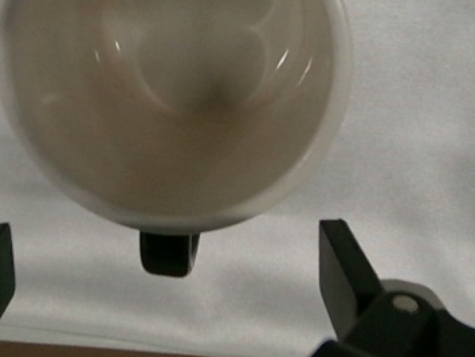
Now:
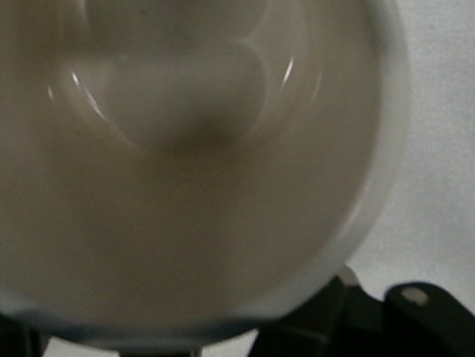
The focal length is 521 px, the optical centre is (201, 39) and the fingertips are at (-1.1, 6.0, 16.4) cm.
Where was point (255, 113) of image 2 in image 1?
[255, 85]
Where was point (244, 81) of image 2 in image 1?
[249, 59]
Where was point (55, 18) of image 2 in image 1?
out of view
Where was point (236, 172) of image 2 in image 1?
[234, 127]
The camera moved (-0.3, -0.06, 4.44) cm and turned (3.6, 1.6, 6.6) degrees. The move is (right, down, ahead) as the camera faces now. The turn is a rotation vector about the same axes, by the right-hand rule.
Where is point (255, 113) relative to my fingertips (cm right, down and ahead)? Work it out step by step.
Match in image 1: (255, 85)
Lens distortion: small
Corrected for the turn = (255, 85) rotated by (-3.6, -1.6, -6.6) degrees = (248, 112)
Shift in x = 248 − 255 = -7 px, too small to triangulate
Estimated depth ≈ 17.0 cm
Right of the camera = (x − centre x) × depth / focal length = (255 − 201) × 17.0 / 521 = 1.8 cm
Down from the camera = (y − centre y) × depth / focal length = (113 − 39) × 17.0 / 521 = 2.4 cm
From the fingertips = (right, down, depth) − fingertips = (1.8, 2.4, 17.0) − (-1.1, 6.0, 16.4) = (2.9, -3.6, 0.6) cm
If I closed now, would that point be between the fingertips? no
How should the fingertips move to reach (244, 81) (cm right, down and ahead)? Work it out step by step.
Match in image 1: (249, 59)
Lens distortion: small
Corrected for the turn = (249, 59) rotated by (-3.6, -1.6, -6.6) degrees = (238, 87)
Shift in x = 238 − 244 = -6 px, too small to triangulate
Estimated depth ≈ 16.9 cm
Right of the camera = (x − centre x) × depth / focal length = (244 − 201) × 16.9 / 521 = 1.4 cm
Down from the camera = (y − centre y) × depth / focal length = (81 − 39) × 16.9 / 521 = 1.4 cm
From the fingertips = (right, down, depth) − fingertips = (1.4, 1.4, 16.9) − (-1.1, 6.0, 16.4) = (2.5, -4.6, 0.5) cm
If I closed now, would that point be between the fingertips? no
